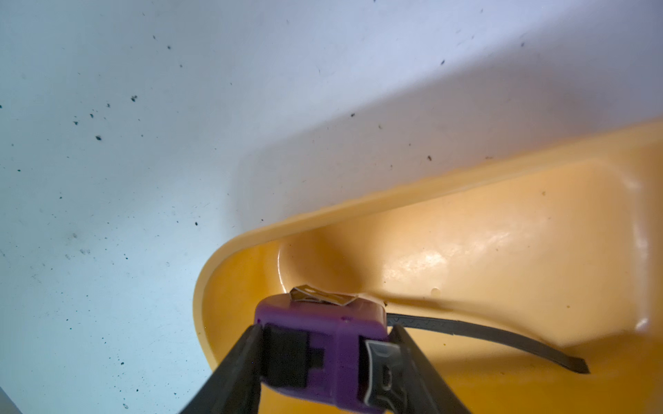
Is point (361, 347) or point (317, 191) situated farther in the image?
point (317, 191)

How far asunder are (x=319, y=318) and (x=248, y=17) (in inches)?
6.15

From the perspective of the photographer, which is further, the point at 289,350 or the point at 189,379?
the point at 189,379

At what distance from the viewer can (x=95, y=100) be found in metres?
0.170

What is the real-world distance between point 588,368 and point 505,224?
104 millimetres

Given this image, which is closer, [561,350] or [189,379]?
[561,350]

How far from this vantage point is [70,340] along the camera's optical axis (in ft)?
0.824

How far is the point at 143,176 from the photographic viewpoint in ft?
0.585

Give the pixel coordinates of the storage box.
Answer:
(394, 194)

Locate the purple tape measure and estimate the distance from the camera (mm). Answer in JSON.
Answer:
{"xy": [346, 362], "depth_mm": 77}

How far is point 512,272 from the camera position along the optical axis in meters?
0.141

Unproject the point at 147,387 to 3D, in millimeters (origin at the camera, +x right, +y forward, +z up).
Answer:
(-190, 245, -181)

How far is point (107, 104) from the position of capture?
0.169m

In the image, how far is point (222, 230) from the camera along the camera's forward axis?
0.176m

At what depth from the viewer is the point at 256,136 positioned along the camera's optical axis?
0.499 feet

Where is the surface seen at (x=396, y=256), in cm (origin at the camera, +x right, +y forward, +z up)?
(4.5, 15.3, -3.2)

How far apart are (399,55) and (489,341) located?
17.8 centimetres

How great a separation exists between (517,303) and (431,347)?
2.42 inches

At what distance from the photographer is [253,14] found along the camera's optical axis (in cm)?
13.5
